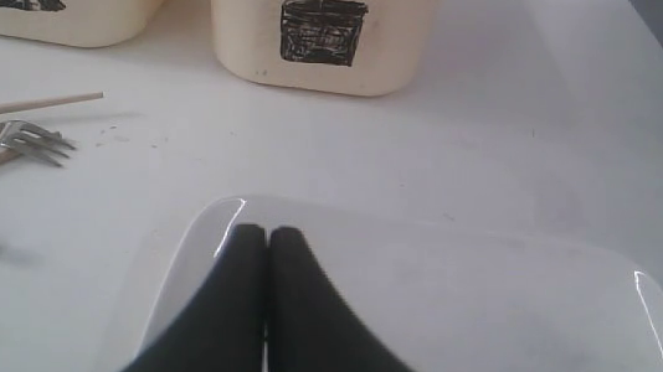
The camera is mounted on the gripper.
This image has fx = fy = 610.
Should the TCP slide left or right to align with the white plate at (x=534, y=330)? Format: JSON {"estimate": "right"}
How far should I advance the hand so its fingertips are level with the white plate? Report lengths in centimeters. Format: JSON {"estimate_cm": 14.5}
